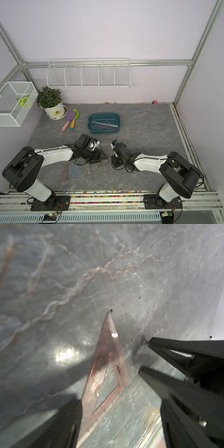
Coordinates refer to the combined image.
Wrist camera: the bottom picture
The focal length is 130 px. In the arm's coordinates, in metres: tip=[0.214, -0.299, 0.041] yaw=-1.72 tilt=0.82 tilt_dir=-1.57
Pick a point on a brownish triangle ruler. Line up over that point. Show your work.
Brownish triangle ruler: pixel (106, 367)
Spot straight below the gripper: (99, 389)
Offset right in the picture ≈ 0.009 m
Offset up in the picture ≈ 0.016 m
Picture right, in the arm's axes = (cos(yaw), sin(yaw)) = (cos(-1.72), sin(-1.72)) = (-0.149, -0.989)
Picture up, in the arm's axes = (-sin(yaw), cos(yaw)) = (0.989, -0.149)
Move = offset right · picture right + offset up · picture up = 0.009 · (-0.149, -0.989) + 0.016 · (0.989, -0.149) = (0.014, -0.011) m
Target = tip + move = (0.214, -0.299) + (0.014, -0.011) = (0.228, -0.310) m
Distance to move = √(0.014² + (-0.011)²) = 0.018 m
Lined up before the move (within 0.02 m)? 0.018 < 0.02, so yes
